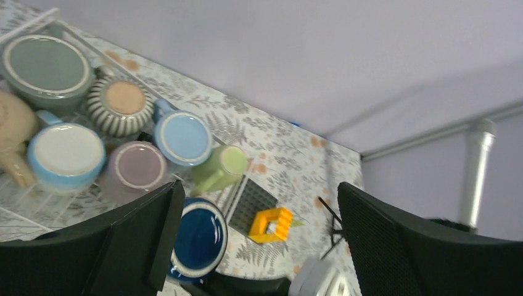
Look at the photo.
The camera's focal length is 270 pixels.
Question: Judging by the image, which way, down or up, should the light blue mug @ x=182, y=138 go to reach the dish rack @ x=39, y=211?
Answer: down

Question: Hey, quick question: would the pale green mug @ x=222, y=169 be too wide for the gripper if the fingers open to 110 millimeters?
Answer: No.

Question: From the dish rack @ x=39, y=211, in which camera directions and by how much does the pale green mug @ x=222, y=169 lie? Left/right, up/down, forward/back please. Answer in mm.
Answer: right: 277 / up: 61 / forward: 56

